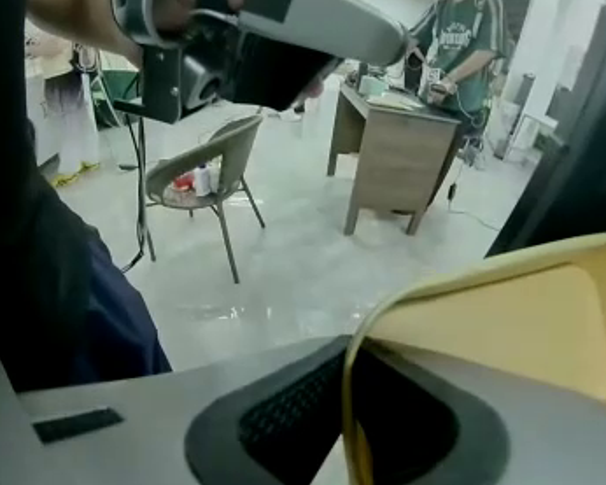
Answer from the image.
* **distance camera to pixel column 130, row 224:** 147.4 centimeters
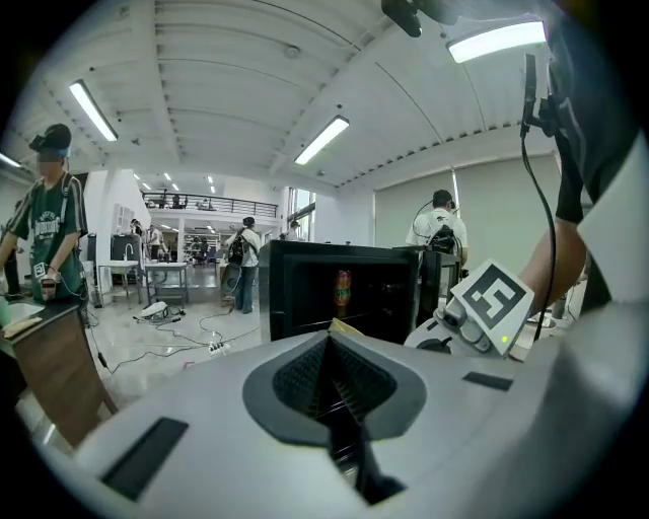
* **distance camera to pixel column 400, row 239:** 284.4 centimeters
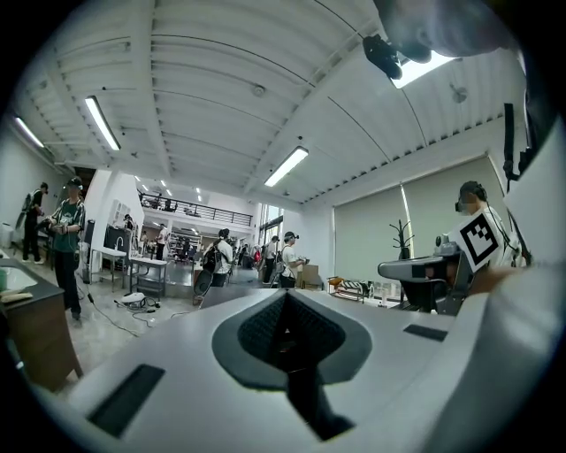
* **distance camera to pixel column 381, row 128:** 134.2 centimeters
